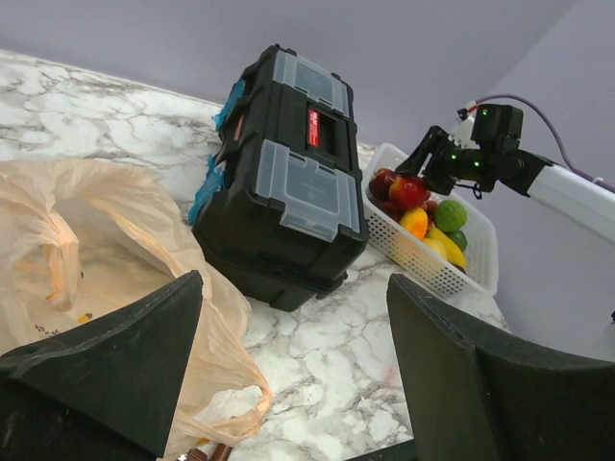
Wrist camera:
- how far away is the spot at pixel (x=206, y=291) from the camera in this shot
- 42.3 cm.
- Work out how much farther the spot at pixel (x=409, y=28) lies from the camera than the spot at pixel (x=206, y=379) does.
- 42.8 cm.
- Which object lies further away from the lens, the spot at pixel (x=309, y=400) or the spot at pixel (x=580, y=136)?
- The spot at pixel (x=580, y=136).
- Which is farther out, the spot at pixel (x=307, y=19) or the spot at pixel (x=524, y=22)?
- The spot at pixel (x=524, y=22).
